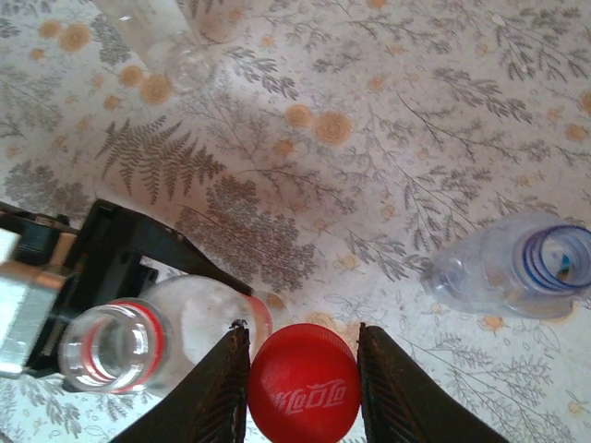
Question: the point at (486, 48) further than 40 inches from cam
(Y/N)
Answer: N

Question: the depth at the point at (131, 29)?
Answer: 12.6 inches

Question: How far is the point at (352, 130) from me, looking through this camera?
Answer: 14.8 inches

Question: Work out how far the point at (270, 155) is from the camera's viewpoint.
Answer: 15.1 inches

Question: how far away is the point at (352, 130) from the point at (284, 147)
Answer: 2.9 inches

